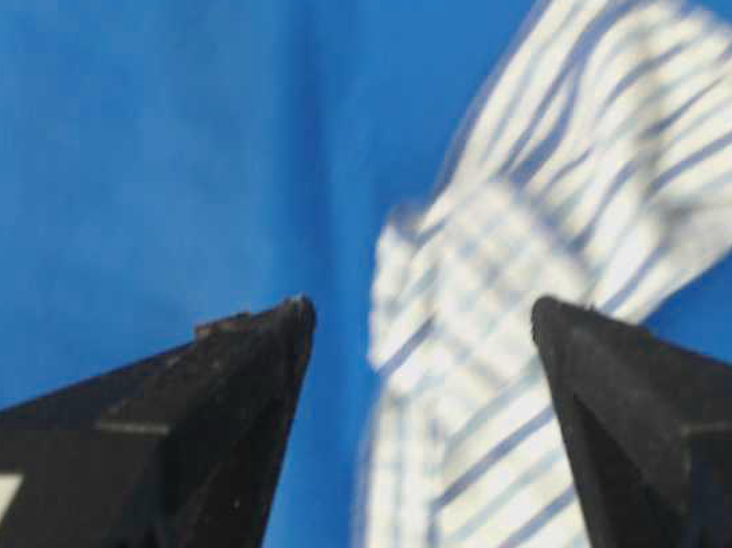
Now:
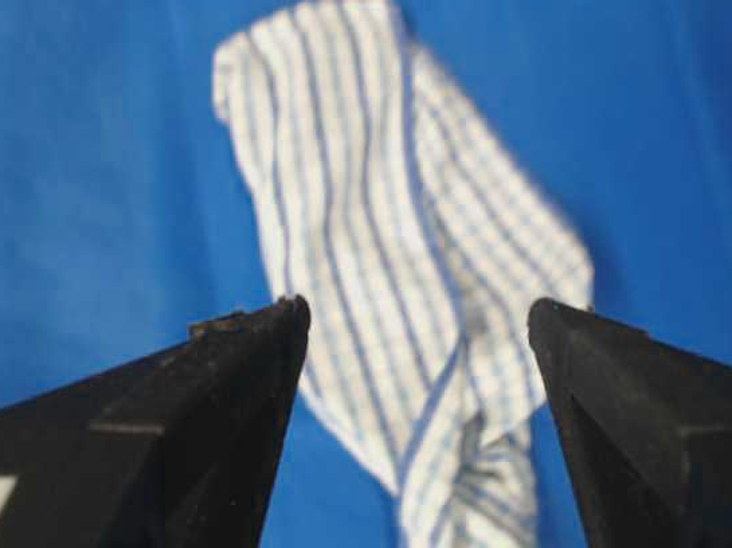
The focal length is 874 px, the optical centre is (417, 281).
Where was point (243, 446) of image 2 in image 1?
on the gripper
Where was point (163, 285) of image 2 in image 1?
[275, 246]
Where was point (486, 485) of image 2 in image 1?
hidden
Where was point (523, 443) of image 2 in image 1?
hidden
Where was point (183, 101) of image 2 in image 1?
[319, 29]
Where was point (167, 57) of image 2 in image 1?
out of view
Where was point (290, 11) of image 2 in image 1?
out of view
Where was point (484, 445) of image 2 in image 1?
hidden
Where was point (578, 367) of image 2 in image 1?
on the gripper
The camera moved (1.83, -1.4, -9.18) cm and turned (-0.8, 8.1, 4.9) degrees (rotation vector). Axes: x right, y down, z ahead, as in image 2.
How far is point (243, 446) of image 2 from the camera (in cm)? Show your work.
Match in image 1: it moves with the camera, so can't triangulate
Depth by eye ~ 12.7 cm
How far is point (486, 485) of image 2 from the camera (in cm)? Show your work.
Match in image 1: hidden, so can't triangulate
Depth by eye ~ 41.9 cm
